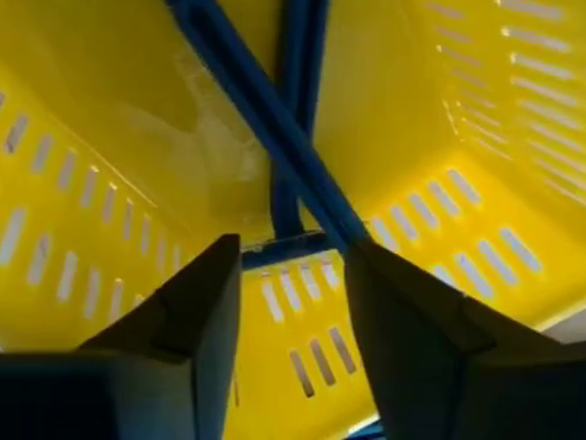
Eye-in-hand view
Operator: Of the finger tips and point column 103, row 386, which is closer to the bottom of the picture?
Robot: Point column 103, row 386.
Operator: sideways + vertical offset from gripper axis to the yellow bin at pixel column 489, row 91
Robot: Right by 1.8 inches, up by 1.4 inches.
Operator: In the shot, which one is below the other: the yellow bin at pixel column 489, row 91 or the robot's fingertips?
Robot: The robot's fingertips.
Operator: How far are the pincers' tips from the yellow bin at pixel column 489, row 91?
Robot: Roughly 2.4 inches.
